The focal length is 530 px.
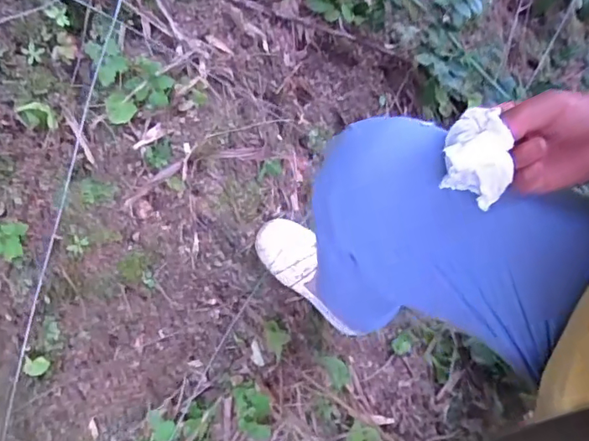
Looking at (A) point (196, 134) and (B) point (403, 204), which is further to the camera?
(A) point (196, 134)

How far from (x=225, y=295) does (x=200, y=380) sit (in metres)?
0.112

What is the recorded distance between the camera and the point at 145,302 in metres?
0.638

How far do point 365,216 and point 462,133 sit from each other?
0.110 meters

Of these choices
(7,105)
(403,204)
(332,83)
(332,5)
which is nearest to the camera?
(403,204)

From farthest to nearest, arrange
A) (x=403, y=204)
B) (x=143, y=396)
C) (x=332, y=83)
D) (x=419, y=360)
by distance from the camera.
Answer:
(x=419, y=360) > (x=332, y=83) > (x=143, y=396) > (x=403, y=204)

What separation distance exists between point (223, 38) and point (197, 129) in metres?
0.125

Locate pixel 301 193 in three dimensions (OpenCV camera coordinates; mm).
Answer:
(10, -40, 773)

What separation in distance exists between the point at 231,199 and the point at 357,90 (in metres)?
0.261

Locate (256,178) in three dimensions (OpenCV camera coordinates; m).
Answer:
(-0.052, -0.058, 0.724)

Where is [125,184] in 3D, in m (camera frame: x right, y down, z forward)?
(-0.202, -0.043, 0.630)

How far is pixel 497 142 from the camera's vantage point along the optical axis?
0.365m

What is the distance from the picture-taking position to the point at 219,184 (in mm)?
677

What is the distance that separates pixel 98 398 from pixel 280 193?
35.4cm

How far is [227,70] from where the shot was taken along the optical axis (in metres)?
0.687

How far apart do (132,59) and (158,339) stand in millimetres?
337

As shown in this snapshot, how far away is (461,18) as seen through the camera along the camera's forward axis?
2.392ft

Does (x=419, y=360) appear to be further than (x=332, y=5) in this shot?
Yes

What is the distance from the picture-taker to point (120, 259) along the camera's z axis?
0.614 metres

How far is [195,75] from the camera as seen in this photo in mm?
669

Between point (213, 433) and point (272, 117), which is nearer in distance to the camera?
point (213, 433)

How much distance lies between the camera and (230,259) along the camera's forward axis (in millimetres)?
705

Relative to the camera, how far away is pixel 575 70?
1.155 metres
